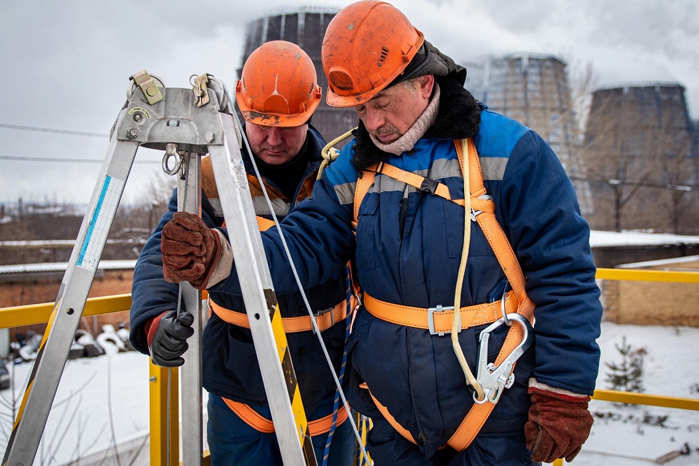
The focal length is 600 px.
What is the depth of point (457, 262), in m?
1.33
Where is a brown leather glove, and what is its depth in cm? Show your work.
Pixel: (189, 250)
Endpoints: (183, 211), (196, 289)
Size in the image = √((196 − 183)² + (289 − 211)²) = 79 px
True size ≈ 15.7 cm
Distance = focal length × true size ÷ size in the image = 600 × 15.7 ÷ 79 = 119.2 cm
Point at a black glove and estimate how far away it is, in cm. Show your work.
Pixel: (170, 338)
Endpoints: (160, 366), (181, 311)
Size in the image = √((181 − 160)² + (366 − 311)²) = 59 px
True size ≈ 13.2 cm
Distance = focal length × true size ÷ size in the image = 600 × 13.2 ÷ 59 = 134.2 cm
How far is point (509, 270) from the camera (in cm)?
135.5
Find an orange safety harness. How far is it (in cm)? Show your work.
Pixel: (468, 311)
Endpoints: (455, 140), (469, 444)
Size in the image = √((469 − 455)² + (444 − 140)²) = 304 px
True size ≈ 68.8 cm
Distance = focal length × true size ÷ size in the image = 600 × 68.8 ÷ 304 = 135.8 cm
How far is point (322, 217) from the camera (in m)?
1.53
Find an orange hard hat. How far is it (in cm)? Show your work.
Pixel: (278, 86)
Endpoints: (271, 126), (285, 40)
Size in the image = √((285 − 271)² + (126 − 40)²) = 87 px
True size ≈ 26.3 cm
Distance = focal length × true size ÷ size in the image = 600 × 26.3 ÷ 87 = 181.4 cm
